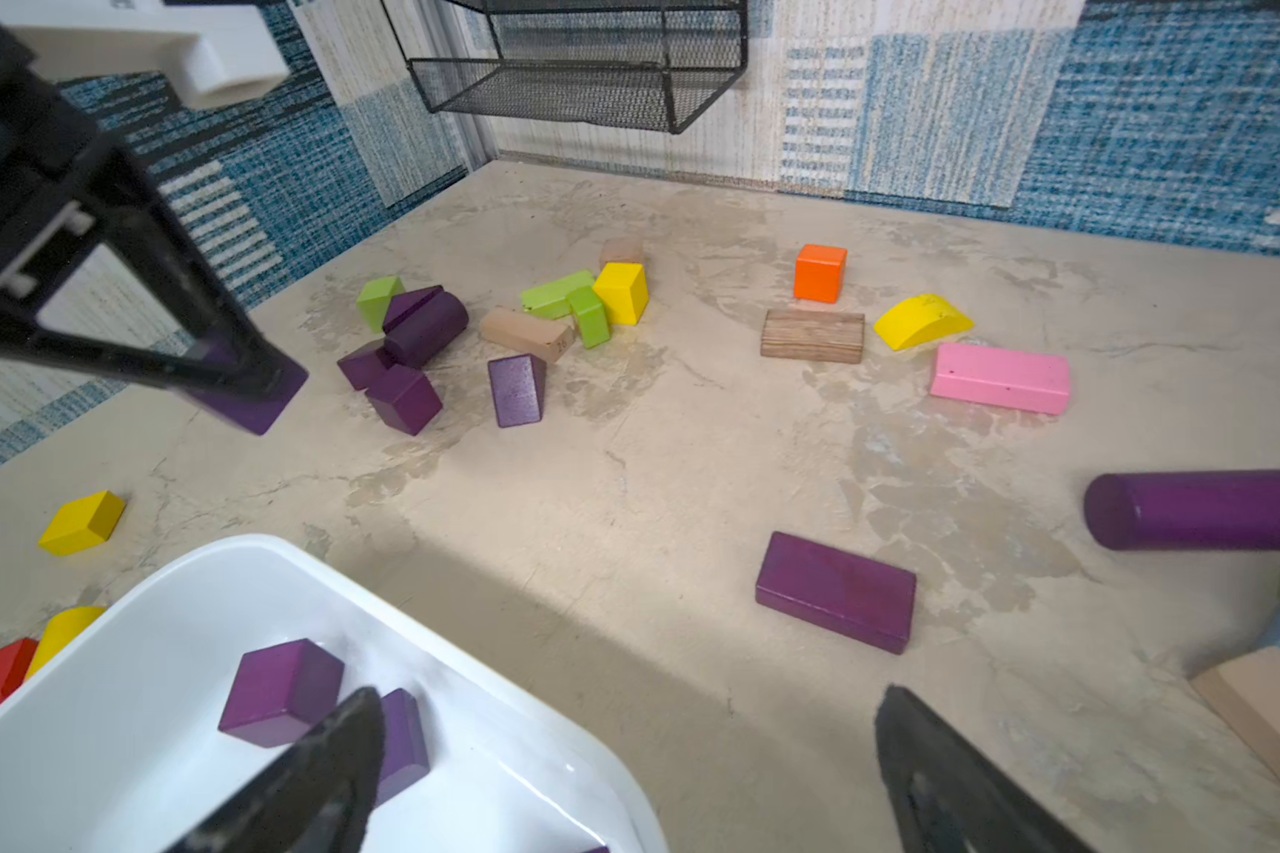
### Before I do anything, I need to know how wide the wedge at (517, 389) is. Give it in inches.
~1.4 in

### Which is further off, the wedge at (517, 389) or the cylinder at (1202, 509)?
The wedge

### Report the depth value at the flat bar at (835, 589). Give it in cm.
~20.7 cm

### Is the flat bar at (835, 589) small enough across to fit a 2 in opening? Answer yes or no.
Yes

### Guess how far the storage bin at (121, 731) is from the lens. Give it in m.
~0.202 m

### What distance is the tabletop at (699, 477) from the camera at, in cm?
~27.3 cm

